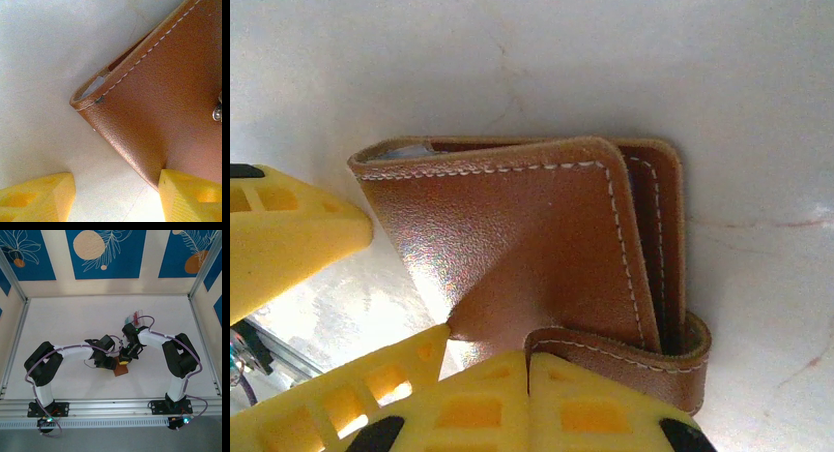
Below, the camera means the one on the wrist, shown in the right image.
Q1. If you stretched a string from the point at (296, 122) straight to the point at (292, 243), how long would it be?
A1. 38 mm

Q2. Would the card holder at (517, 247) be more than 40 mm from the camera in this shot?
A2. yes

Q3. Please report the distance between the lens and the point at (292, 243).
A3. 123 mm

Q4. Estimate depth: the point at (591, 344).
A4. 89 mm

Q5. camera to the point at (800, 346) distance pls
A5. 84 mm

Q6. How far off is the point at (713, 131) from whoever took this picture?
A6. 68 mm

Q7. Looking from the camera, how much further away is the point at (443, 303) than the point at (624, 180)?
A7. 51 mm

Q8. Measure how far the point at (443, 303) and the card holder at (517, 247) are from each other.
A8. 43 mm

